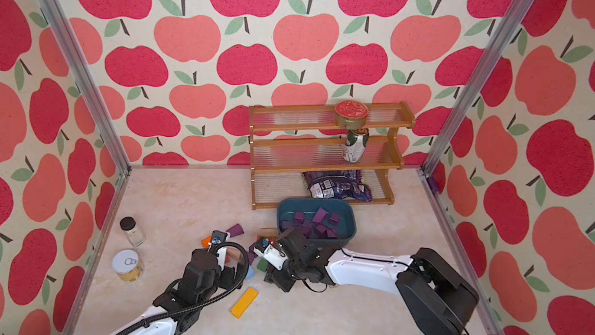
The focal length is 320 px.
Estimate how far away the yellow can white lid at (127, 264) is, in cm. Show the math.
Actual size ~ 10.0 cm
Edge pixels: (115, 252), (139, 276)
Apparent size = sqrt((139 - 115)**2 + (276 - 252)**2) = 34 px
Distance = focal length * actual size / apparent size = 320 * 10.0 / 34 = 94.1 cm
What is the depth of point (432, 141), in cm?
118.4
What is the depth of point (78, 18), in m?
0.85
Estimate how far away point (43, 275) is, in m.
0.82
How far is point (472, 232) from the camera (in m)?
1.01
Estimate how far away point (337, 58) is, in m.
0.96
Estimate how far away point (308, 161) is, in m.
1.25
